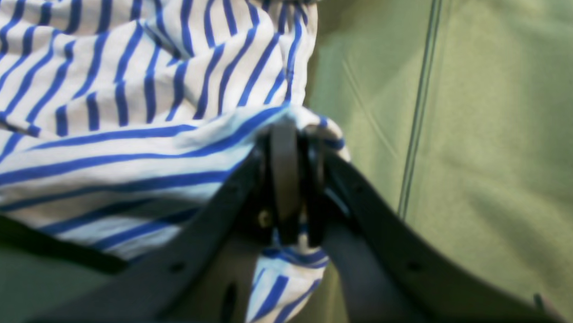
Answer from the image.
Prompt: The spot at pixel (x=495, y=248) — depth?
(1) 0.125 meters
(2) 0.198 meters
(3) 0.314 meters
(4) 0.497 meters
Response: (2) 0.198 meters

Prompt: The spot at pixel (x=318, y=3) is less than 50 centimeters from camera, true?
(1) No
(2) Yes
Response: (2) Yes

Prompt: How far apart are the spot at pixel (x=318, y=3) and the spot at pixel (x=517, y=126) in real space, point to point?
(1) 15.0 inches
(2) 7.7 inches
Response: (2) 7.7 inches

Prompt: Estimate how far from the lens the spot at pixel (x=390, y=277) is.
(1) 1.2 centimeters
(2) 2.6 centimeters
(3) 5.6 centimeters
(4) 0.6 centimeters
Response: (3) 5.6 centimeters

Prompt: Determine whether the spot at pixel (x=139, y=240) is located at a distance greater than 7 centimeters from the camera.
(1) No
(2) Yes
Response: (2) Yes

